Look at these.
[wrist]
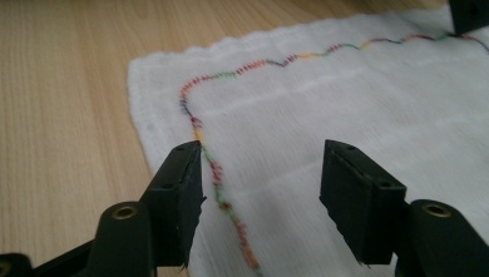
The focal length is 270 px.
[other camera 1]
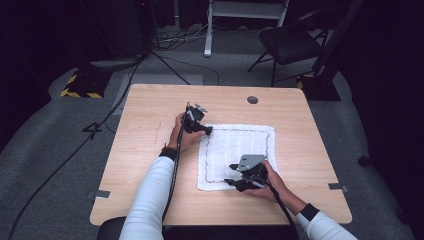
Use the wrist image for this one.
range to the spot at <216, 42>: 18.0 centimeters
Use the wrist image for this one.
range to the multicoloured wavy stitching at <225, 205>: 12.8 centimeters
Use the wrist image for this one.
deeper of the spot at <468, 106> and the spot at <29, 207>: The spot at <468, 106>
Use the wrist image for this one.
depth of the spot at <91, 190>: 12.5 centimeters
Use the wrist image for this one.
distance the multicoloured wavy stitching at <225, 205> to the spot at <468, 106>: 16.7 centimeters
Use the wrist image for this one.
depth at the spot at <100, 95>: 15.0 centimeters
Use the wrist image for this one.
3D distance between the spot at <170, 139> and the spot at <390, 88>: 14.0 centimeters
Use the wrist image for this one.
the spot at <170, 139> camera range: 14.1 centimeters
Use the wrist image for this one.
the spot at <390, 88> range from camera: 17.5 centimeters
